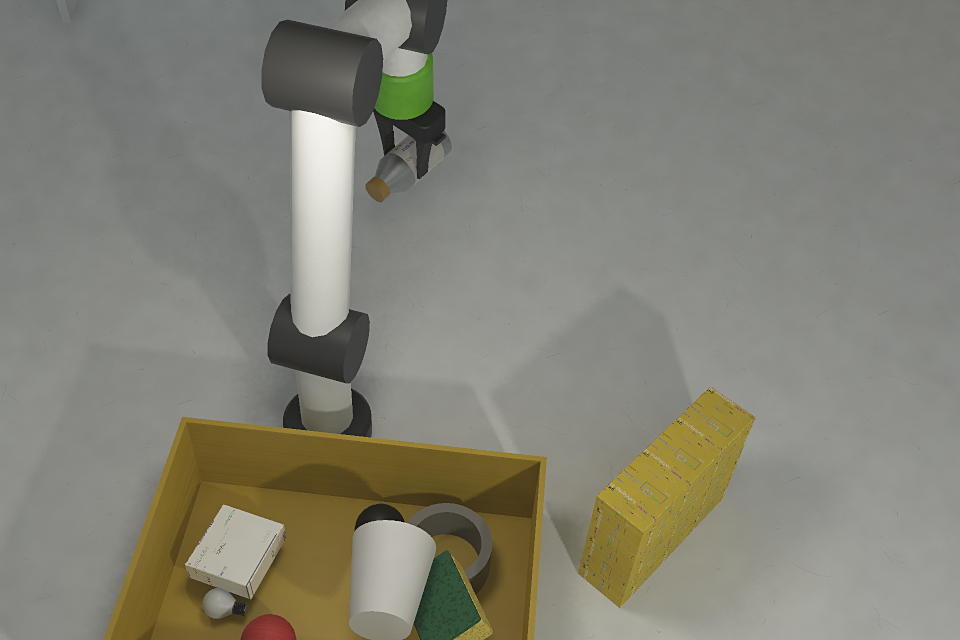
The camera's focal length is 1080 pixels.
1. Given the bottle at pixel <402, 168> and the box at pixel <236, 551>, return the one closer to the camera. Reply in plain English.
Comparing the bottle at pixel <402, 168> with the box at pixel <236, 551>, the nearer to the camera is the box.
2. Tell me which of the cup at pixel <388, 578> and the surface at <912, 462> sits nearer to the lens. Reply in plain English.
In the depth comparison of the cup at pixel <388, 578> and the surface at <912, 462>, the closer one is the cup at pixel <388, 578>.
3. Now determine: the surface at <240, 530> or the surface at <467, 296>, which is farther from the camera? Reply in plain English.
From the camera's viewpoint, the farther of the surface at <240, 530> and the surface at <467, 296> is the surface at <467, 296>.
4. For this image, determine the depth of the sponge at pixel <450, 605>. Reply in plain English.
The sponge at pixel <450, 605> appears at a camera distance of 106.3 cm.
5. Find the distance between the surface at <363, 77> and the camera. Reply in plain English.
The distance from the camera to the surface at <363, 77> is 96.7 cm.
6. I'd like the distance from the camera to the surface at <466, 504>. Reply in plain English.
The distance between the lens and the surface at <466, 504> is 123.7 cm.
